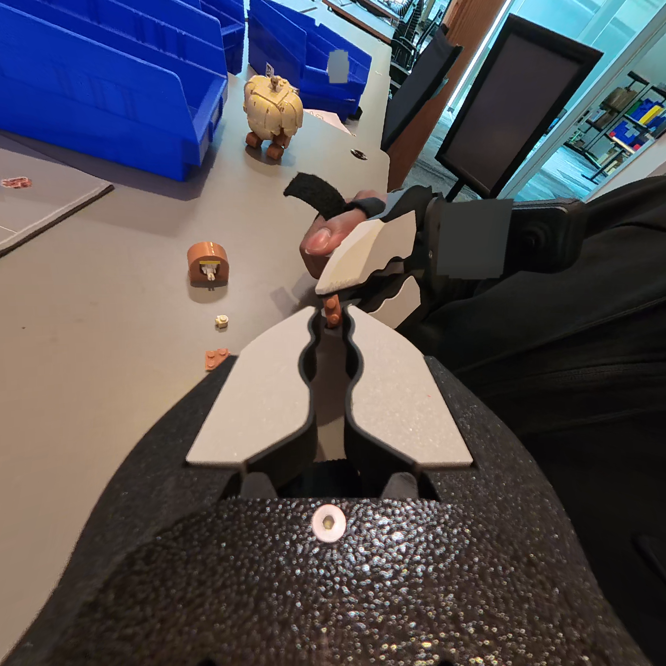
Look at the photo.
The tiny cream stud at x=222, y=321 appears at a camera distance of 228 millimetres.
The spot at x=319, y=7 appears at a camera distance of 2006 millimetres.
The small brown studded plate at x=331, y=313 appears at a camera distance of 143 millimetres.
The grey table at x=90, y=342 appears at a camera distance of 191 millimetres.
